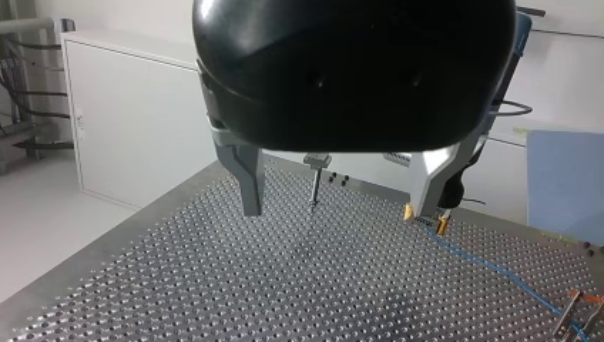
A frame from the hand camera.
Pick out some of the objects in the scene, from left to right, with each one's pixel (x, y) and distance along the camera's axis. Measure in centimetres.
silver metal post: [30, 24], 188.3 cm
white cabinet: [138, 110], 170.1 cm
silver metal post: [316, 181], 83.4 cm
blue panel: [564, 170], 113.1 cm

